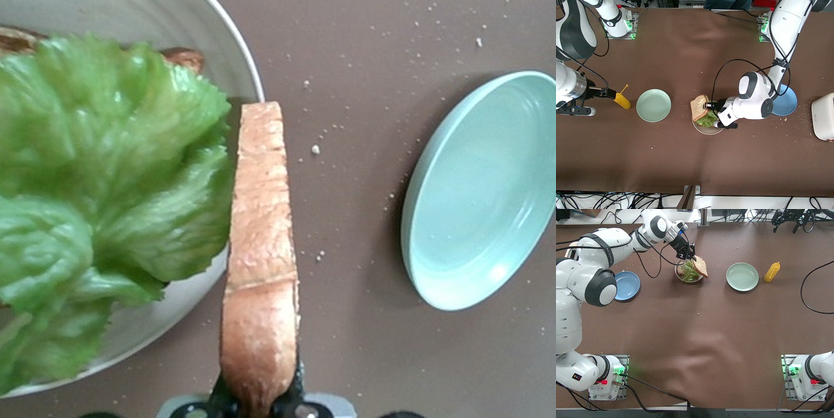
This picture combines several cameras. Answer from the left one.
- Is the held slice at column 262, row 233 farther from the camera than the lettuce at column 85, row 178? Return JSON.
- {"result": false}
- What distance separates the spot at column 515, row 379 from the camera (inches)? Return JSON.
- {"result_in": 25.8}
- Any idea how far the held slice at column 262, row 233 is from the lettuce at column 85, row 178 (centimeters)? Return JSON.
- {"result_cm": 8.4}
